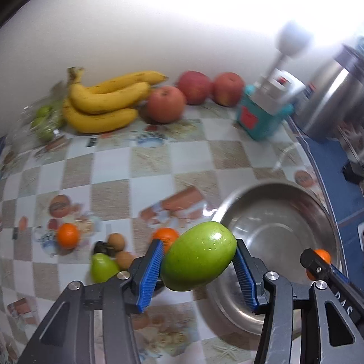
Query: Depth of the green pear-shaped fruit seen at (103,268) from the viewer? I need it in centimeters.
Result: around 16.0 cm
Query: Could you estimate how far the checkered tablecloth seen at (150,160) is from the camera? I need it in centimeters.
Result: around 27.3 cm
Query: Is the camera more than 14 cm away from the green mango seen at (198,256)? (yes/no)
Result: no
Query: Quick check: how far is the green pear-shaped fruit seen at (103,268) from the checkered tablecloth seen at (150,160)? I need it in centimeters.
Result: around 17.6 cm
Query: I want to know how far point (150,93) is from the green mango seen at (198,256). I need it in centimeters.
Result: around 30.3 cm
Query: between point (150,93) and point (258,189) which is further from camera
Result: point (150,93)
